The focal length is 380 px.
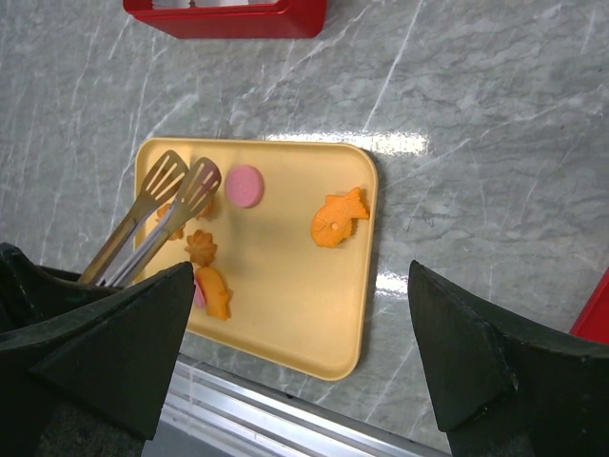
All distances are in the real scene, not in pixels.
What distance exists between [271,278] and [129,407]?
28.7cm

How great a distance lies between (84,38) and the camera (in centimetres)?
50.7

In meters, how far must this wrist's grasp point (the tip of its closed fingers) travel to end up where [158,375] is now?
0.061

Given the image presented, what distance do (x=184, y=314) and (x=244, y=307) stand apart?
0.274 meters

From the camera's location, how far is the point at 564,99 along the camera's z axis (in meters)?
0.262

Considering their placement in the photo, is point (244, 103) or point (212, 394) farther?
point (212, 394)

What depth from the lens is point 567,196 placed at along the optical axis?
0.265m

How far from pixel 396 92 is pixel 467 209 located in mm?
115

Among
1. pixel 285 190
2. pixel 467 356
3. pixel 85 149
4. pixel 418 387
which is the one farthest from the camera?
pixel 85 149

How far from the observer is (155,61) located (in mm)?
446

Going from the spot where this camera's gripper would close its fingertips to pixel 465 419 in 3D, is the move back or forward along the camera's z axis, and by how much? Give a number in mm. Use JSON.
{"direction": "back", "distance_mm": 57}

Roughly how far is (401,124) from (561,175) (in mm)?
126

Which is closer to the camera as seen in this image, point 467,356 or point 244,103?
point 467,356

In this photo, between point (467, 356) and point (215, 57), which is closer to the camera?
point (467, 356)

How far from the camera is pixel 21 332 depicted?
0.267ft

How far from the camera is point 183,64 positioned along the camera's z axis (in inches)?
16.76

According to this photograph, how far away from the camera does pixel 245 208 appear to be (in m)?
0.396

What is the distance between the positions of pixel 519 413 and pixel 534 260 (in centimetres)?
24.6

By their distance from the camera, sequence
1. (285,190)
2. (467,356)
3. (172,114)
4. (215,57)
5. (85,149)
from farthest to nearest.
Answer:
(85,149) → (172,114) → (215,57) → (285,190) → (467,356)

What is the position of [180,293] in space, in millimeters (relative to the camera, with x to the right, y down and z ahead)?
(-48, 24, 135)

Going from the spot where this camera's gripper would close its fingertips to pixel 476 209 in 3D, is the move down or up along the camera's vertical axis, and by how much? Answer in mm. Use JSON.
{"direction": "up", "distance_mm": 32}

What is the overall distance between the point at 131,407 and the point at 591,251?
0.971 ft

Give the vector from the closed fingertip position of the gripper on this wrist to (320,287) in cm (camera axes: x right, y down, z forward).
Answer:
(1.4, 4.0, 21.2)

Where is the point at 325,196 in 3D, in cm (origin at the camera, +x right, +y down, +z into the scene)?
(1.3, -2.8, 35.0)

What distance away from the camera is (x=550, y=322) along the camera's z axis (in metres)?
0.276

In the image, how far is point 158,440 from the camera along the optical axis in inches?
19.34

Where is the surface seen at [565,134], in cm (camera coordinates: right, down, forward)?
(18.1, -6.5, 26.3)
